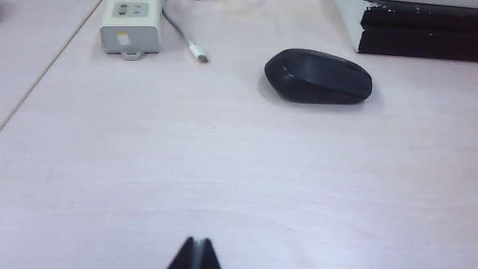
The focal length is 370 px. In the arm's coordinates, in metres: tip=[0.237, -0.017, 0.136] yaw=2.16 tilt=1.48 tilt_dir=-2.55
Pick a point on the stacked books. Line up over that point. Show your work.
Stacked books: pixel (413, 20)
Where the gripper would land: below the image
Error right in the image: about 0.196 m
Error up in the image: about 0.321 m
Image right, in the arm's axes = (cos(yaw), sin(yaw)) = (cos(2.16), sin(2.16)) = (-0.556, 0.831)
Image up, in the arm's axes = (-sin(yaw), cos(yaw)) = (-0.831, -0.556)
Move = error right * image right + error up * image up = 0.196 * (-0.556, 0.831) + 0.321 * (-0.831, -0.556) = (-0.376, -0.016) m
Goal = tip + move = (0.237, -0.017) + (-0.376, -0.016) = (-0.139, -0.033) m
Distance to move = sqrt((-0.376)^2 + (-0.016)^2) = 0.376 m
Lined up already (within 0.02 m)? 0.376 >= 0.02, so no
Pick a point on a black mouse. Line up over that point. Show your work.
Black mouse: pixel (318, 76)
Where the gripper would land: below the image
Error right in the image: about 0.080 m
Error up in the image: about 0.218 m
Image right, in the arm's axes = (cos(yaw), sin(yaw)) = (cos(2.16), sin(2.16)) = (-0.556, 0.831)
Image up, in the arm's axes = (-sin(yaw), cos(yaw)) = (-0.831, -0.556)
Move = error right * image right + error up * image up = 0.080 * (-0.556, 0.831) + 0.218 * (-0.831, -0.556) = (-0.226, -0.055) m
Goal = tip + move = (0.237, -0.017) + (-0.226, -0.055) = (0.011, -0.072) m
Distance to move = sqrt((-0.226)^2 + (-0.055)^2) = 0.233 m
Lined up already (within 0.02 m)? 0.233 >= 0.02, so no
